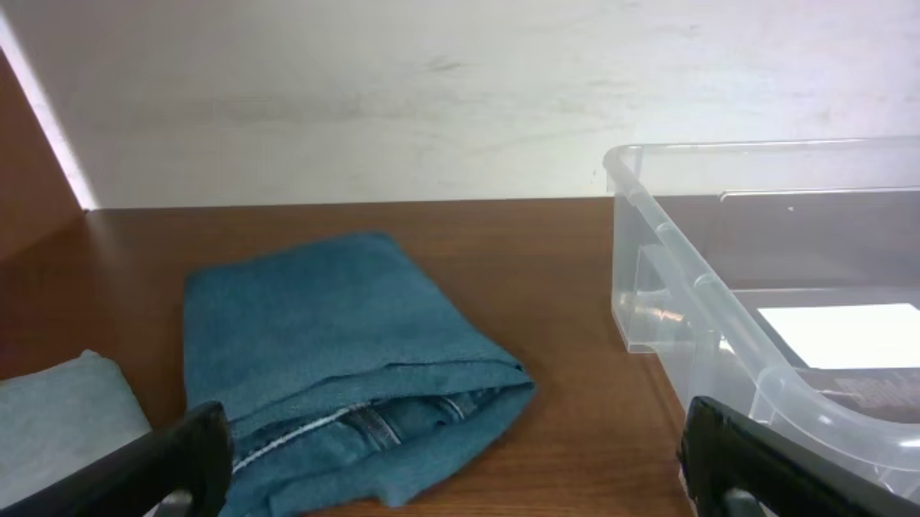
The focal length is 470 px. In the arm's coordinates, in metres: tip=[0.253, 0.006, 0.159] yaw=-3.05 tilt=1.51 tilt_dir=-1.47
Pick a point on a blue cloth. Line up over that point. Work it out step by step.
Blue cloth: pixel (368, 392)
Where the gripper would land: below the picture
Error right in the picture ~ -0.056 m
Error up in the picture ~ 0.123 m
Picture right, in the arm's axes = (cos(yaw), sin(yaw)) = (cos(-3.05), sin(-3.05)) = (-0.996, -0.091)
Picture up, in the arm's axes = (-sin(yaw), cos(yaw)) = (0.091, -0.996)
Move = error right * picture right + error up * picture up = -0.056 * (-0.996, -0.091) + 0.123 * (0.091, -0.996) = (0.067, -0.117) m
Target = tip + move = (0.253, 0.006) + (0.067, -0.117) = (0.320, -0.111) m
Length of the move = sqrt(0.067**2 + (-0.117)**2) = 0.135 m
Lined up before the move (within 0.02 m)? 0.135 >= 0.02, so no
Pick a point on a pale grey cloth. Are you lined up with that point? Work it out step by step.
Pale grey cloth: pixel (72, 415)
Where the gripper would land: below the picture
Error right in the picture ~ -0.232 m
Error up in the picture ~ 0.122 m
Picture right, in the arm's axes = (cos(yaw), sin(yaw)) = (cos(-3.05), sin(-3.05)) = (-0.996, -0.091)
Picture up, in the arm's axes = (-sin(yaw), cos(yaw)) = (0.091, -0.996)
Move = error right * picture right + error up * picture up = -0.232 * (-0.996, -0.091) + 0.122 * (0.091, -0.996) = (0.242, -0.100) m
Target = tip + move = (0.253, 0.006) + (0.242, -0.100) = (0.495, -0.094) m
Length of the move = sqrt(0.242**2 + (-0.100)**2) = 0.262 m
Lined up (within 0.02 m)? 0.262 >= 0.02, so no
